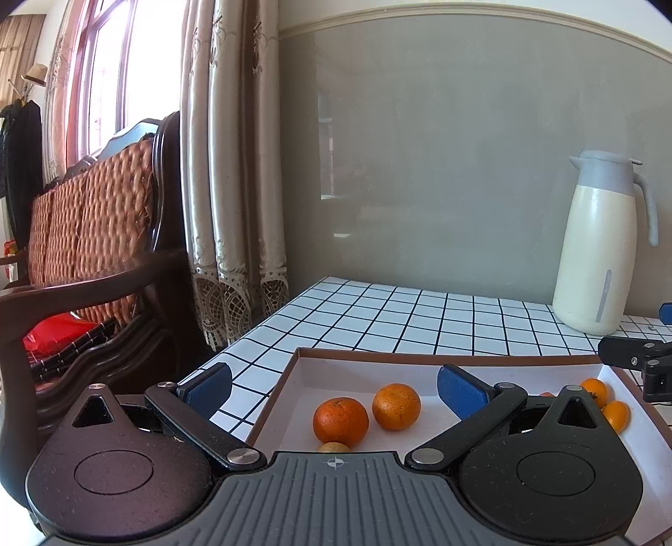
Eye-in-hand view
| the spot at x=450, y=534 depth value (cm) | 3.8 |
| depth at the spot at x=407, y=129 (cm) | 50.4 |
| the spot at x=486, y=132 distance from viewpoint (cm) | 44.9 |
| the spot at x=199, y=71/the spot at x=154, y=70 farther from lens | spot at x=154, y=70 |
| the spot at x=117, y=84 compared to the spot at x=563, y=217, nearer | spot at x=563, y=217 |
